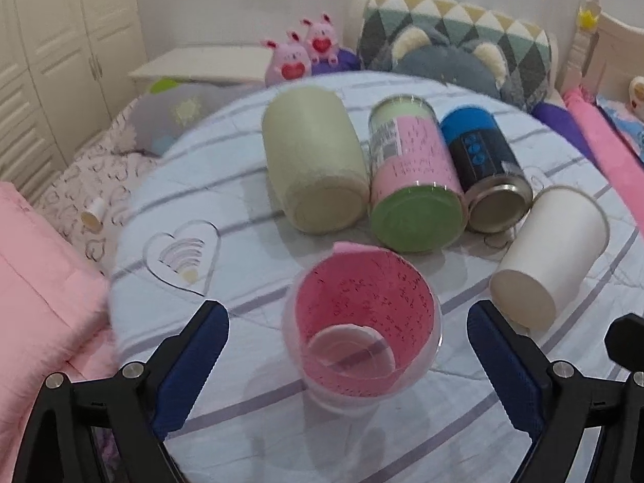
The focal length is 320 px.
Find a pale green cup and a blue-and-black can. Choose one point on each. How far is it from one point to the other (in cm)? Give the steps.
Pale green cup: pixel (314, 168), depth ≈ 20.0 cm
Blue-and-black can: pixel (486, 168), depth ≈ 21.5 cm
Offset across the image ≈ 12.3 cm
Depth offset = 21.5 − 20.0 = 1.5 cm
Straight-line distance = √(offset across the image² + depth offset²) = √(12.3² + 1.5²) = 12.4 cm
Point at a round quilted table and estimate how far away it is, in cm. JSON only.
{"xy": [260, 443], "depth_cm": 12.9}
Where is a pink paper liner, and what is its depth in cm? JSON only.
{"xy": [361, 291], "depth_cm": 15.9}
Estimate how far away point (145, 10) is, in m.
1.278
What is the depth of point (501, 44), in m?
0.833
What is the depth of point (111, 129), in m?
1.102
